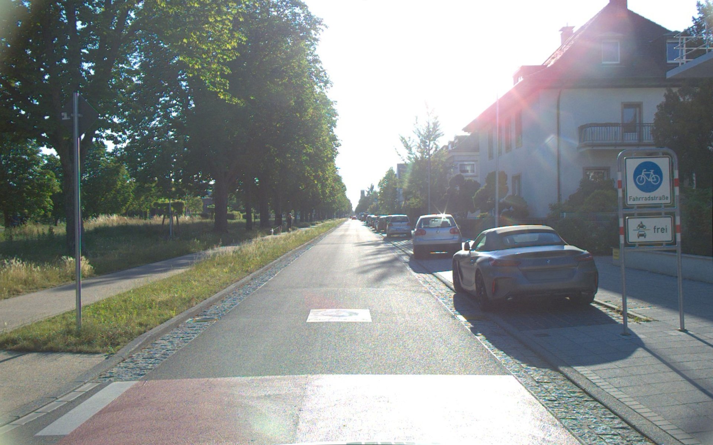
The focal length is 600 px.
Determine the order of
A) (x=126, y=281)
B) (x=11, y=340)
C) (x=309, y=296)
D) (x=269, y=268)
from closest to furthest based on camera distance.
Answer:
(x=11, y=340), (x=309, y=296), (x=126, y=281), (x=269, y=268)

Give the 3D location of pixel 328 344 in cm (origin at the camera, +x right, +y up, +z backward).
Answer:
(-41, -145, -726)

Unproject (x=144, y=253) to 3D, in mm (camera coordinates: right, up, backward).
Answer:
(-7217, -1094, -19863)

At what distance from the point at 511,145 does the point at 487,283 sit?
28307 millimetres

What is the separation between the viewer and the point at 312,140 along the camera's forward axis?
35708 mm

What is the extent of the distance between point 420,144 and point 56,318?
4984 cm

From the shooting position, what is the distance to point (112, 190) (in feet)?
251

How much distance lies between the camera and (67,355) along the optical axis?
683 cm

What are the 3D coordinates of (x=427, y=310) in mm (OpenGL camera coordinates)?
(1093, -1468, -10063)

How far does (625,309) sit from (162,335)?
6.84 metres

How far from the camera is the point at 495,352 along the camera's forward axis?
7.00 meters

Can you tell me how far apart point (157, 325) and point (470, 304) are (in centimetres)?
541

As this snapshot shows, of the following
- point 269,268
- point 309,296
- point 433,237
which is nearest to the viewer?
point 309,296

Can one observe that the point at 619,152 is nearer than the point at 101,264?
No

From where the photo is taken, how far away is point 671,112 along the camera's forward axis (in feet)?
79.1

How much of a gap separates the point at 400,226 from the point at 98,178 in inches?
1973

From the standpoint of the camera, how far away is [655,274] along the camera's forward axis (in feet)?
42.0

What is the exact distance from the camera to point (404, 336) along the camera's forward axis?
306 inches

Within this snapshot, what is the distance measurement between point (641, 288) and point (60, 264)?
1340 centimetres

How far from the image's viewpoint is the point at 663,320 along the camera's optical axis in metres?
8.15

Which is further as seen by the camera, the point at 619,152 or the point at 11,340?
the point at 619,152

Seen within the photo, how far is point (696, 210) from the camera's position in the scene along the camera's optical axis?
44.0 ft

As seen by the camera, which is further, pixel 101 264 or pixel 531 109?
pixel 531 109
